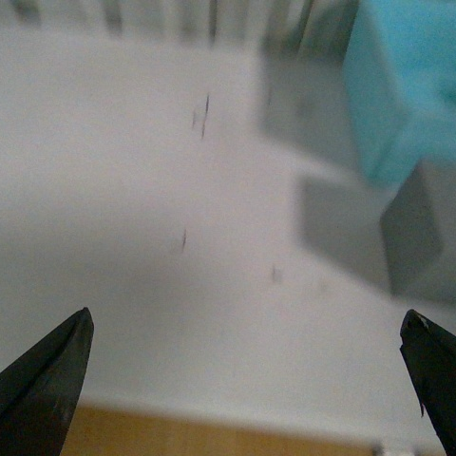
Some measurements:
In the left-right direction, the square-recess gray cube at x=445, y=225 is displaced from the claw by 16 centimeters to the right.
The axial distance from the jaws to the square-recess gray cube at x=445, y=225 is 16 centimeters.
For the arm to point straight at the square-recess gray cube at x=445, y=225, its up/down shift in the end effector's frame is 6 centimeters down.
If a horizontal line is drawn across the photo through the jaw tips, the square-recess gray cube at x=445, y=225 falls above it.
